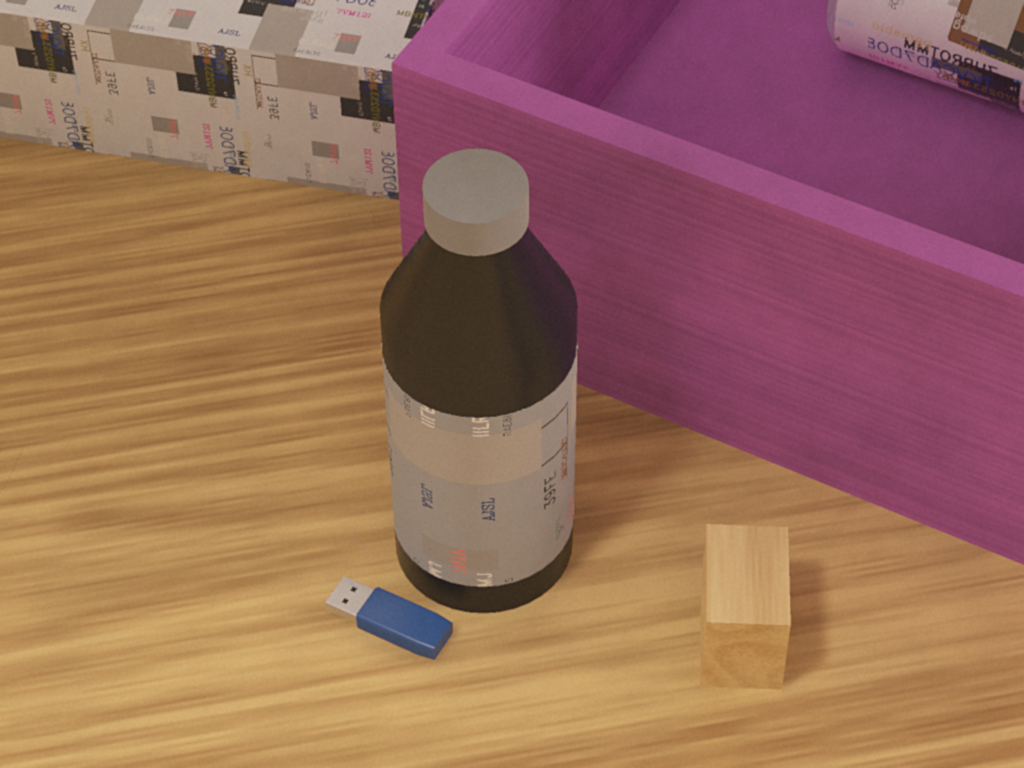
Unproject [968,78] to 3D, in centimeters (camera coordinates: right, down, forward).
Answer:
(17.1, -11.5, 93.3)

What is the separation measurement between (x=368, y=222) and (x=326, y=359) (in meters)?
0.069

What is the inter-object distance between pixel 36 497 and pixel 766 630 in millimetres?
254

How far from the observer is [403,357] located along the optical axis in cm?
72.7

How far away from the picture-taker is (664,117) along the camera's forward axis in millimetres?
956

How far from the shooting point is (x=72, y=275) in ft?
2.976

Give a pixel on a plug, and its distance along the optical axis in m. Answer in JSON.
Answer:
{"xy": [391, 617], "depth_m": 0.797}

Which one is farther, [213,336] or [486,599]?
[213,336]

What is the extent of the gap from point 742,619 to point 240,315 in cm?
23.5

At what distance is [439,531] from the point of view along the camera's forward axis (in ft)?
2.555

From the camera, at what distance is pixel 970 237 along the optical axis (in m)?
0.913

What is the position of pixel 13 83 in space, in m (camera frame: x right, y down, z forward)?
(-0.187, -0.112, 0.930)

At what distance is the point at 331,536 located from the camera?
2.716 feet

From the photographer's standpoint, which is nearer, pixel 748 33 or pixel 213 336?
pixel 213 336

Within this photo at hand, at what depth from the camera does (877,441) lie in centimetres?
81.2

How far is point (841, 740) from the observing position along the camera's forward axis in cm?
77.4

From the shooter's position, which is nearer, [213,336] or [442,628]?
[442,628]

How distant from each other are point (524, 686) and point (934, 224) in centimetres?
25.2
